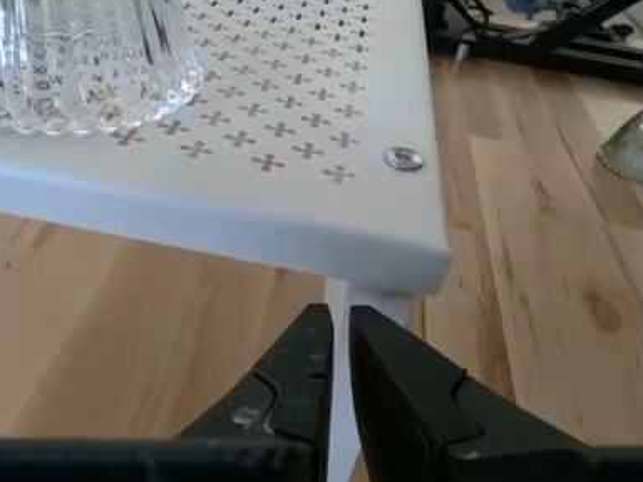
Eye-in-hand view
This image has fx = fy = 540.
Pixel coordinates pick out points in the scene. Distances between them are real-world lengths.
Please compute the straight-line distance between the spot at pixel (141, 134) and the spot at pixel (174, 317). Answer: About 0.172 m.
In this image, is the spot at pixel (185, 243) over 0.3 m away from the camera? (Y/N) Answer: N.
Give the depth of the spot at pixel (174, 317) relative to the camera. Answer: About 0.278 m.
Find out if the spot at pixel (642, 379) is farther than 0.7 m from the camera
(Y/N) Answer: N.
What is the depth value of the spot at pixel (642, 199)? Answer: About 0.445 m.
